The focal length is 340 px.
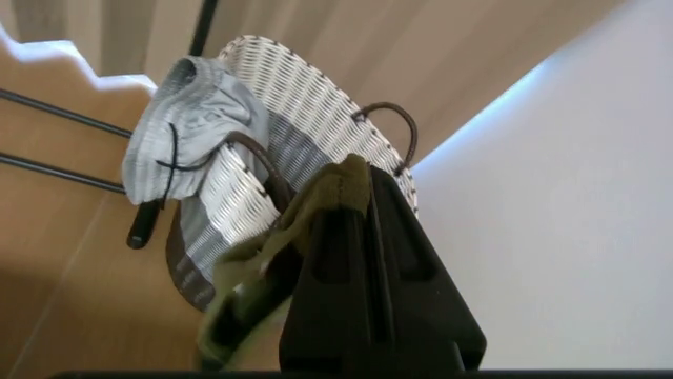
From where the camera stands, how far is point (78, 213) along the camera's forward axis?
695mm

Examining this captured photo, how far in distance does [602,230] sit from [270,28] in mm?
834

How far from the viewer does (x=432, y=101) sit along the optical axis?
42.45 inches

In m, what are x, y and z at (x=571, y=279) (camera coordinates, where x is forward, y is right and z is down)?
(0.665, 0.452, 0.170)

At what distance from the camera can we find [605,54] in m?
0.728

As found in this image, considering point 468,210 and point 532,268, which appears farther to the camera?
point 468,210

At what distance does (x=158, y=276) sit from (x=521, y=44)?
100.8cm

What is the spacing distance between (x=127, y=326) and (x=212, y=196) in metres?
0.390

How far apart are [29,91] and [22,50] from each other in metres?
0.116

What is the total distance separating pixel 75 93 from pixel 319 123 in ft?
1.950

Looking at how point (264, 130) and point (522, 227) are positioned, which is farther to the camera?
point (522, 227)

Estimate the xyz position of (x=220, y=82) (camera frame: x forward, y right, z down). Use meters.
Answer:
(0.429, -0.146, -0.136)

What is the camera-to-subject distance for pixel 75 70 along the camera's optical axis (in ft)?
2.709

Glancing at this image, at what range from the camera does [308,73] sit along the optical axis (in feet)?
2.185

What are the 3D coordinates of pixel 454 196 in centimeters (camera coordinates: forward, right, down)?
(98.9, 33.6, 1.4)

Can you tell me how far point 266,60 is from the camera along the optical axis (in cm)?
67.7

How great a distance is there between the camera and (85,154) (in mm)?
753

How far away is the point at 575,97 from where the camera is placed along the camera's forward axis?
0.759 metres

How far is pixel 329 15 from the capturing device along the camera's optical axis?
2.693 feet

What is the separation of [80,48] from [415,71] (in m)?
0.882

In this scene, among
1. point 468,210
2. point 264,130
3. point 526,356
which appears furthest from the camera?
point 468,210

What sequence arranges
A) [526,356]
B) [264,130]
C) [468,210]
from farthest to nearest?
[468,210] > [526,356] > [264,130]

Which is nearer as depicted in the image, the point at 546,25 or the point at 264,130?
the point at 264,130
